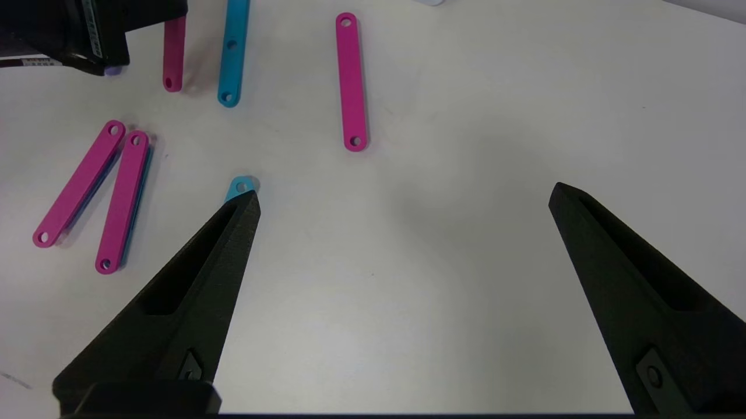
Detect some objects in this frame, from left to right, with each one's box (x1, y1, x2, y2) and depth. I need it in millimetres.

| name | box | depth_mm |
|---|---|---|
| pink plastic strip | [33, 120, 125, 248] | 335 |
| pink plastic strip | [96, 130, 149, 274] | 327 |
| pink plastic strip | [163, 16, 186, 92] | 303 |
| blue plastic strip | [217, 0, 250, 108] | 354 |
| blue plastic strip | [224, 176, 255, 202] | 333 |
| pink plastic strip | [336, 13, 368, 152] | 334 |

